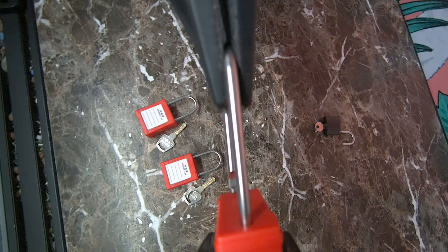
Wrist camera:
<question>In the frame, is the small dark padlock at x=332, y=126 left or right of the gripper jaws?</question>
<answer>right</answer>
<question>If the red padlock at x=249, y=251 stays put, which way does the small dark padlock at x=332, y=126 go to reach it, right or left?</question>
<answer>left</answer>
<question>Compared to the red padlock at x=249, y=251, is the small dark padlock at x=332, y=126 down or up on screen?</question>
<answer>up</answer>
<question>If a person carried the red padlock at x=249, y=251 to the small dark padlock at x=332, y=126, would they be moving it farther from the camera or closer to the camera?</question>
<answer>farther</answer>
